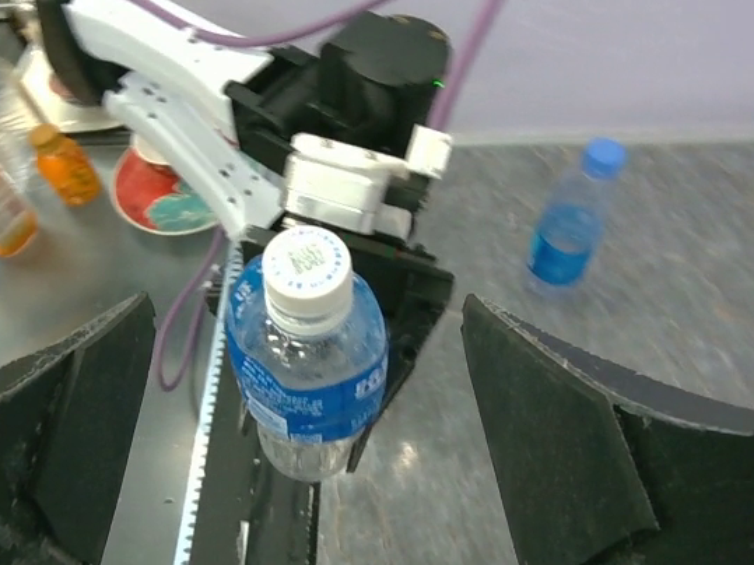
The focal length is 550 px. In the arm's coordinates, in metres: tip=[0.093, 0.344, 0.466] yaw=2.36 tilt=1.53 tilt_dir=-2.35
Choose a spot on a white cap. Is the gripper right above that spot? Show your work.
White cap: pixel (307, 262)
Spot straight below the gripper: (323, 400)
Gap right in the picture ≈ -0.001 m
Gap up in the picture ≈ 0.027 m
Picture right, in the arm's axes = (cos(yaw), sin(yaw)) = (cos(2.36), sin(2.36)) = (-0.710, 0.704)
Picture up, in the arm's axes = (-sin(yaw), cos(yaw)) = (-0.704, -0.710)
Move = gap right * picture right + gap up * picture up = -0.001 * (-0.710, 0.704) + 0.027 * (-0.704, -0.710) = (-0.018, -0.020) m
Goal = tip + move = (0.093, 0.344) + (-0.018, -0.020) = (0.075, 0.324) m
Distance to move = sqrt((-0.018)^2 + (-0.020)^2) = 0.027 m
Lined up (within 0.02 m)? 0.027 >= 0.02, so no
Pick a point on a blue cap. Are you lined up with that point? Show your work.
Blue cap: pixel (605, 154)
Spot straight below the gripper: (323, 400)
Gap right in the picture ≈ 0.238 m
Gap up in the picture ≈ 0.266 m
Picture right, in the arm's axes = (cos(yaw), sin(yaw)) = (cos(2.36), sin(2.36)) = (-0.710, 0.704)
Picture up, in the arm's axes = (-sin(yaw), cos(yaw)) = (-0.704, -0.710)
Move = gap right * picture right + gap up * picture up = 0.238 * (-0.710, 0.704) + 0.266 * (-0.704, -0.710) = (-0.356, -0.021) m
Goal = tip + move = (0.093, 0.344) + (-0.356, -0.021) = (-0.263, 0.323) m
Distance to move = sqrt((-0.356)^2 + (-0.021)^2) = 0.357 m
Lined up (within 0.02 m)? 0.357 >= 0.02, so no
